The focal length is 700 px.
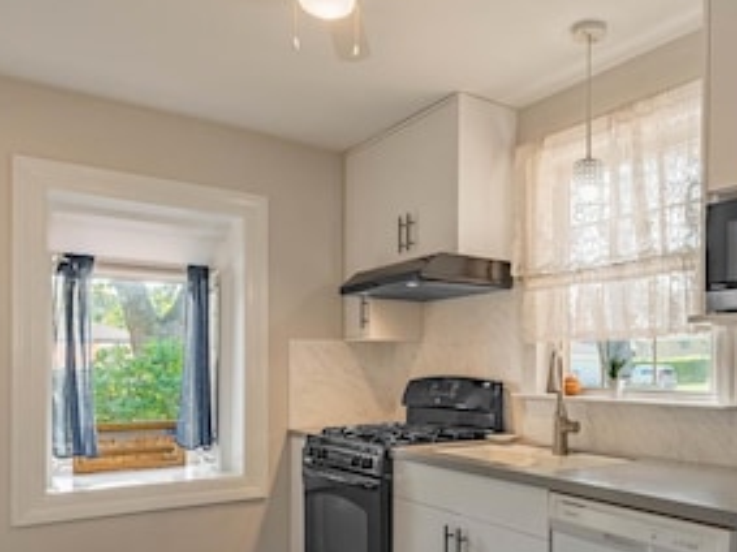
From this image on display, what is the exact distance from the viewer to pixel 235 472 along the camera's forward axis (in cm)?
360

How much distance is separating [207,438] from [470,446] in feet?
6.12

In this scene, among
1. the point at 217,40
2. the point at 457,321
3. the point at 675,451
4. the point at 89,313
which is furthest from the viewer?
the point at 89,313

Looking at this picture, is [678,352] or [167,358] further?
[167,358]

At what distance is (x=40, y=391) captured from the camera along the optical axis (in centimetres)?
321

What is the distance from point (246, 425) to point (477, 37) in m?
2.13

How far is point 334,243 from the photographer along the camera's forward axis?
3.95 metres

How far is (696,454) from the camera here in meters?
2.21

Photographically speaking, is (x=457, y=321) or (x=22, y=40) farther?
(x=457, y=321)

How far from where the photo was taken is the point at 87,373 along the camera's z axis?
4041 millimetres

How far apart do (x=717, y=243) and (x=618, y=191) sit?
693mm

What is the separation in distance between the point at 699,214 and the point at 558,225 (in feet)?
2.49

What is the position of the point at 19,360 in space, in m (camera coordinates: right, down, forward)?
(-1.41, 0.38, 3.17)

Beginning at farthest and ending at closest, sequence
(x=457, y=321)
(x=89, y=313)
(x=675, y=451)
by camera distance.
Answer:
(x=89, y=313)
(x=457, y=321)
(x=675, y=451)

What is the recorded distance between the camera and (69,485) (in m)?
3.41

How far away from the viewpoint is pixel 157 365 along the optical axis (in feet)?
14.4

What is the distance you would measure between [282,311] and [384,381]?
2.29ft

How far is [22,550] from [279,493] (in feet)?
3.69

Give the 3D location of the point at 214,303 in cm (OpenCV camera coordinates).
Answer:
(-84, 19, 423)

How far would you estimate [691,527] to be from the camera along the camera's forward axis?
4.95 ft

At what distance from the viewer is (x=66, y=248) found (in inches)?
162

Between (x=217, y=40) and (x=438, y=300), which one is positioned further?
(x=438, y=300)

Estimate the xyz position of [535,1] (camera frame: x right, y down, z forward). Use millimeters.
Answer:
(566, -883, 2374)
